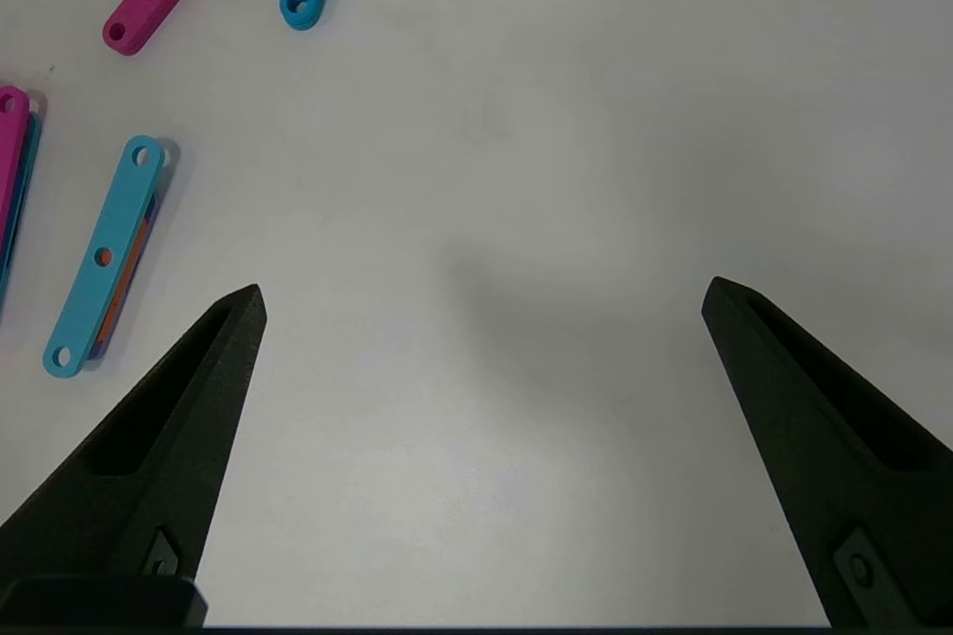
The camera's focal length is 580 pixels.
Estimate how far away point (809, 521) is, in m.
0.086
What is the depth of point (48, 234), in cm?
28.4
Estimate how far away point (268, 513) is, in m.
0.252
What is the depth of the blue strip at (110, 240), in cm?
26.5
